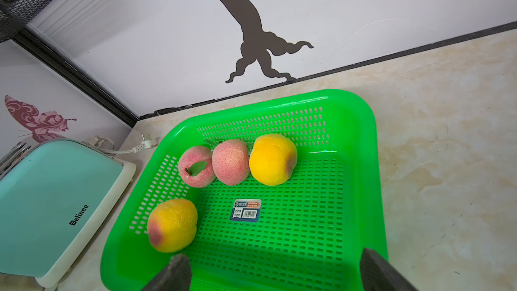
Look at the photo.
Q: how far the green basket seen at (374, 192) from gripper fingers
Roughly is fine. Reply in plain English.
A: Right now, the green basket is 0.13m from the gripper tips.
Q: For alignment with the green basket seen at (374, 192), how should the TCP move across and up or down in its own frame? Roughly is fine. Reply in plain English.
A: In the gripper's own frame, pointing the fingers straight at the green basket seen at (374, 192) calls for a shift of 0.09m right and 0.03m down.
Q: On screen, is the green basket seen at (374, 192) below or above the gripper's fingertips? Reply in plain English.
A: The green basket seen at (374, 192) appears above the gripper's fingertips in the photo.
